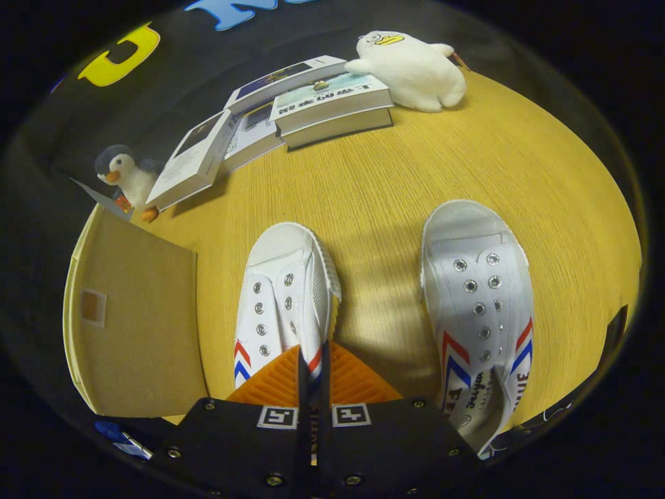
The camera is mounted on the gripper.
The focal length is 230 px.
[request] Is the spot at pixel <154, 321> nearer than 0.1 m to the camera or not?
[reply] no
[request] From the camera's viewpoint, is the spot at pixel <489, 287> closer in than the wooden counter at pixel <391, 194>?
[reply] yes
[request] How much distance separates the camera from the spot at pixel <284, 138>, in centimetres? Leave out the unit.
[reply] 28.6
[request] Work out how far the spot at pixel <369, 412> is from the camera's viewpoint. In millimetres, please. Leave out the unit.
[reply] 61
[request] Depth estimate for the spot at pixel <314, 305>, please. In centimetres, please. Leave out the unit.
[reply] 12.9
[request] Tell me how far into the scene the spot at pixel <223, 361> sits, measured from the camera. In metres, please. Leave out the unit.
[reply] 0.218
